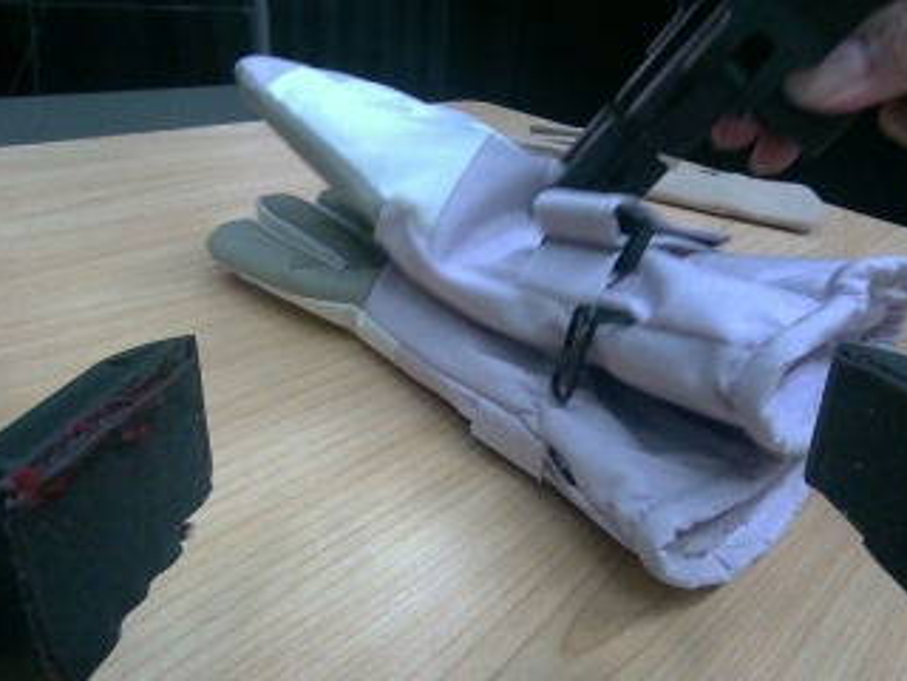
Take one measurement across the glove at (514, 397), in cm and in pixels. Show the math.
Actual span ≈ 23.7 cm
Edges: (217, 231), (773, 543)
Span in pixels = sqrt((773 - 217)^2 + (543 - 231)^2) = 638 px
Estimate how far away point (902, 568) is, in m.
0.08
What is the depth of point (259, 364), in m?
0.23
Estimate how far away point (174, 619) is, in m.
0.14
